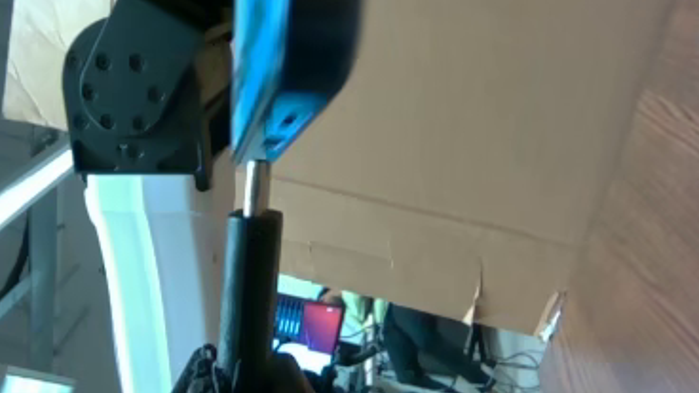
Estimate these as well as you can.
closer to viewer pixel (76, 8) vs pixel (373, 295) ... pixel (76, 8)
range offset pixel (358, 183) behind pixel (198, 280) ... 57.0 cm
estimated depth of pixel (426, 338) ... 316.7 cm
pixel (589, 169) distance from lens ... 83.0 cm
